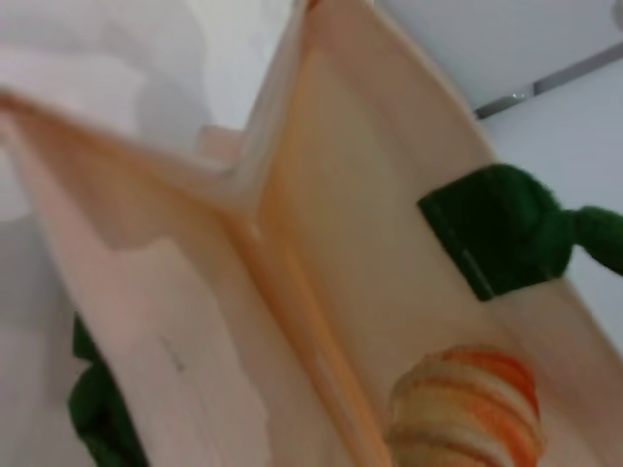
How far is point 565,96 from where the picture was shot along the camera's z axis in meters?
0.67

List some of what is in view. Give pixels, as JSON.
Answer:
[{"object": "bread", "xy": [467, 403]}]

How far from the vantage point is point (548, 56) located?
652 millimetres

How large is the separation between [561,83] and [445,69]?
13.0 centimetres

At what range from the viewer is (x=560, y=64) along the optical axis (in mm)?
656

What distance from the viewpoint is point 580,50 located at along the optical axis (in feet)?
2.09

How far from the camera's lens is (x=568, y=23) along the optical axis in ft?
2.02

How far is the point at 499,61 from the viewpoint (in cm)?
67.3

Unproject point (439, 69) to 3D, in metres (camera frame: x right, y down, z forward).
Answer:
(0.143, -0.195, 0.700)

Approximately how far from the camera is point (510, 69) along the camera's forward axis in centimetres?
67.9

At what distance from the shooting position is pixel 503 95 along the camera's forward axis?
0.71m

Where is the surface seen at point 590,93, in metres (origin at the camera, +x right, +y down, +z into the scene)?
(0.297, -0.154, 0.649)
